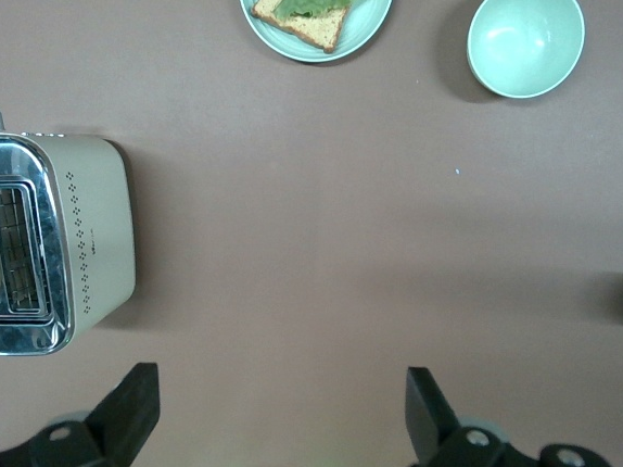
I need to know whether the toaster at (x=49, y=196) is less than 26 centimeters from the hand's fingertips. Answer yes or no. no
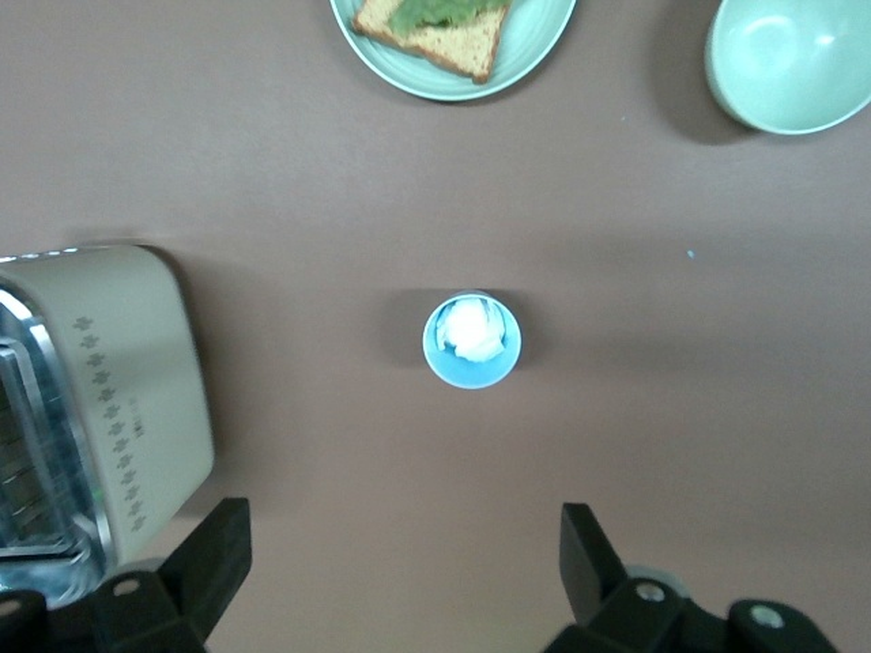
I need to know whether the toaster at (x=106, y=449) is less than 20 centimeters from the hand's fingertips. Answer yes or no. no
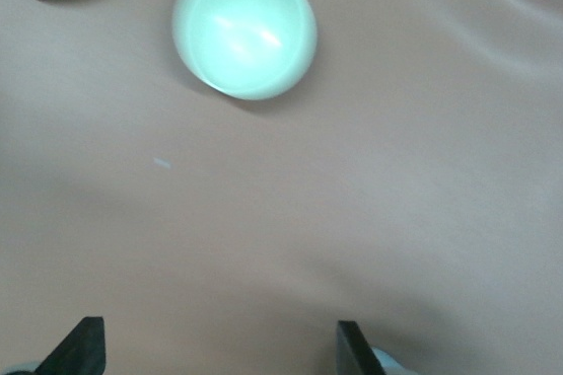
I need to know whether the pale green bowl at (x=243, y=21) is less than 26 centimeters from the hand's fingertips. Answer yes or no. no
